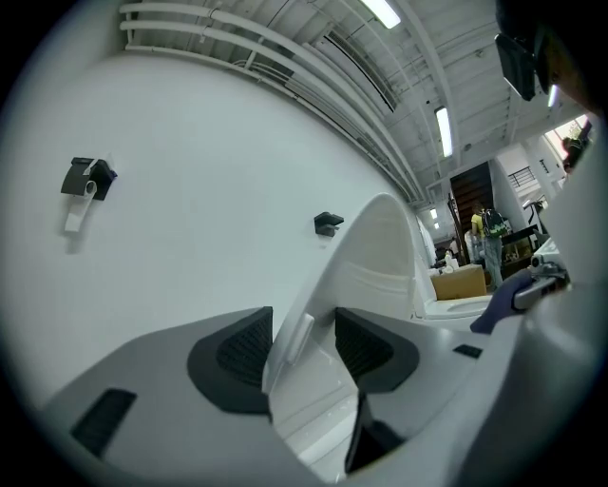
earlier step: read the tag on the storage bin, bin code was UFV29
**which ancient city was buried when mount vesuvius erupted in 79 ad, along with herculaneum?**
pompeii

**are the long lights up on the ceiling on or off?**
they're on

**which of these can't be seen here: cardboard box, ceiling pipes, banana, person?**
banana

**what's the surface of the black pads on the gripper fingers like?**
the black pads have a fine, bumpy grid-like texture.

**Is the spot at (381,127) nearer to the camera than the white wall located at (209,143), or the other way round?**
The white wall located at (209,143).

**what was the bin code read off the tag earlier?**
UFV29

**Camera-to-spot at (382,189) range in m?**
Around 2.01 meters.

